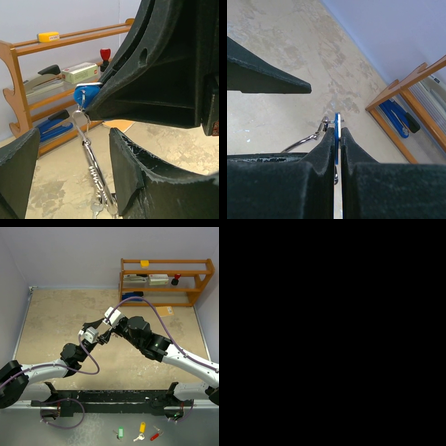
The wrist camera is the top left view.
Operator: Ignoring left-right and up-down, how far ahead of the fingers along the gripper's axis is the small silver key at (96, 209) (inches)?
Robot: 0.8 in
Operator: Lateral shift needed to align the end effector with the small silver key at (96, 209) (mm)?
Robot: right by 32 mm
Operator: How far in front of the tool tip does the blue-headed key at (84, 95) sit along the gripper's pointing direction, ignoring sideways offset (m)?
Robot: 0.017 m
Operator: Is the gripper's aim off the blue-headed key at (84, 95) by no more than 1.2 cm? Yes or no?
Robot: no
